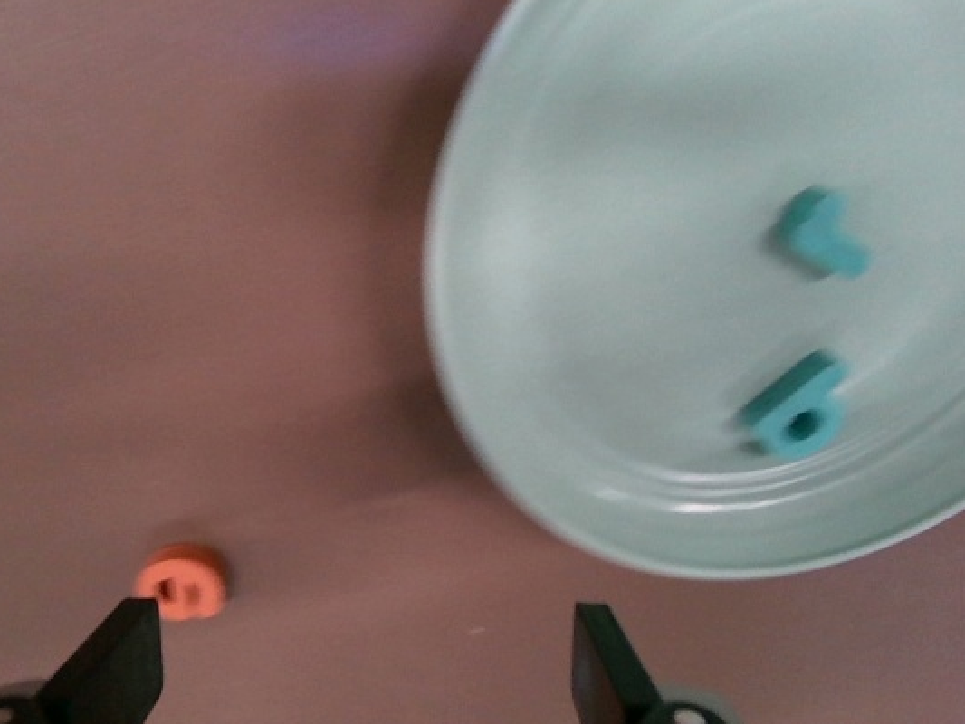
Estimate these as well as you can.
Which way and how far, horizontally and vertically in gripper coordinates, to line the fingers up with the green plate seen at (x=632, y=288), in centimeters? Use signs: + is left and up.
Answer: (-7.0, 7.6)
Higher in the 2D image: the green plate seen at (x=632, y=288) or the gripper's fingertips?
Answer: the green plate seen at (x=632, y=288)
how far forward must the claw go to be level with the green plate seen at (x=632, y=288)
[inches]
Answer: 1.5
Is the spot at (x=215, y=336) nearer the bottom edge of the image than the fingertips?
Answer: no
